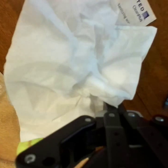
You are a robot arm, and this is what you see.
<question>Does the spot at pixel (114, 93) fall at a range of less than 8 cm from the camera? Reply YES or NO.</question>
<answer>NO.</answer>
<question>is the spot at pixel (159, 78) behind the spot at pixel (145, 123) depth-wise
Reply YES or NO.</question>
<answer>YES.</answer>
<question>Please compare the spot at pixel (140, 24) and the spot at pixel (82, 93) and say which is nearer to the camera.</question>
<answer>Looks like the spot at pixel (82, 93).</answer>
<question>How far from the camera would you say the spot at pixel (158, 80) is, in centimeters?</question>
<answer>29.7 cm or so.</answer>
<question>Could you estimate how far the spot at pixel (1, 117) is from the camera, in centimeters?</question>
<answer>It's 30.9 cm away.</answer>
